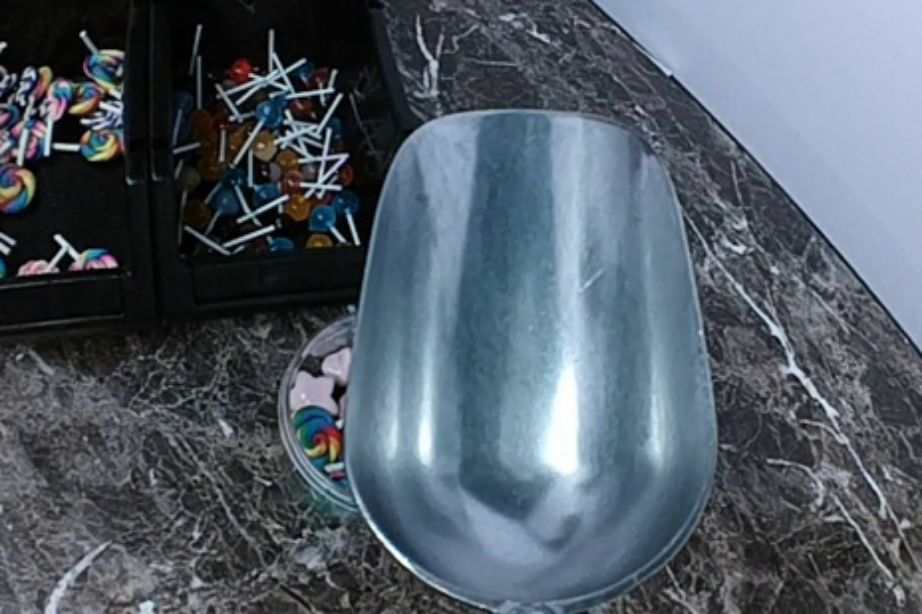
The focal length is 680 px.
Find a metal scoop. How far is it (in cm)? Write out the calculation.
Location: (531, 440)
Edges: (347, 424), (713, 458)
Size in the image = sqrt((713 - 347)^2 + (458 - 424)^2) = 368 px
Physical size: about 5.7 cm
Depth = focal length * physical size / size in the image = 680 * 5.7 / 368 = 10.5 cm
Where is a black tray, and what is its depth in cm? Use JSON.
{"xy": [36, 8], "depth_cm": 26.8}
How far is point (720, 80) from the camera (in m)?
0.56
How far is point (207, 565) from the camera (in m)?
0.25
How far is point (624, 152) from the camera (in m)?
0.14
